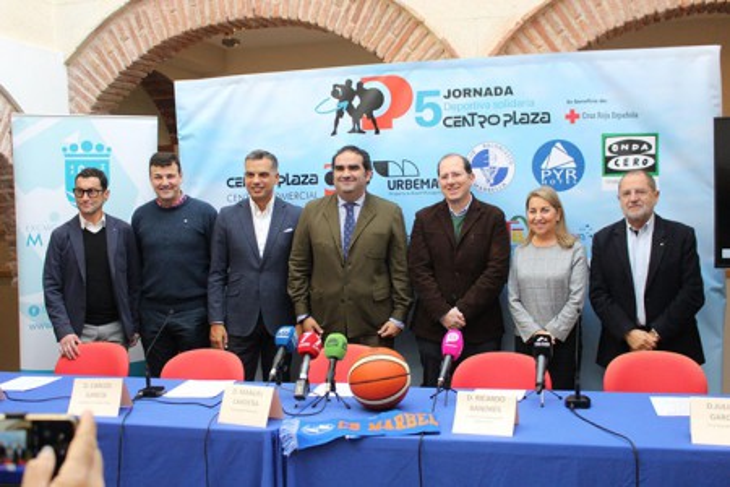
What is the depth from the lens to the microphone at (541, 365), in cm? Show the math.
Edges: (538, 334), (541, 394)
True size parallel to the image plane ≈ 20.0 cm
Size in the image = √((541 − 538)² + (394 − 334)²) = 60 px
Focal length ≈ 710 px
Distance from the camera = focal length × true size ÷ size in the image = 710 × 20.0 ÷ 60 = 236.7 cm
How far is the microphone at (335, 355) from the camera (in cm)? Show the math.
Edges: (336, 332), (329, 391)
True size parallel to the image plane ≈ 20.7 cm
Size in the image = √((336 − 329)² + (391 − 332)²) = 59 px
Distance from the camera = focal length × true size ÷ size in the image = 710 × 20.7 ÷ 59 = 249.1 cm
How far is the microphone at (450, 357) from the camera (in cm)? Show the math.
Edges: (450, 329), (444, 389)
True size parallel to the image plane ≈ 20.1 cm
Size in the image = √((450 − 444)² + (389 − 329)²) = 60 px
Distance from the camera = focal length × true size ÷ size in the image = 710 × 20.1 ÷ 60 = 237.9 cm
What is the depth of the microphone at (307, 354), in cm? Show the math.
Edges: (309, 331), (304, 400)
True size parallel to the image plane ≈ 24.0 cm
Size in the image = √((309 − 304)² + (400 − 331)²) = 69 px
Distance from the camera = focal length × true size ÷ size in the image = 710 × 24.0 ÷ 69 = 247.0 cm
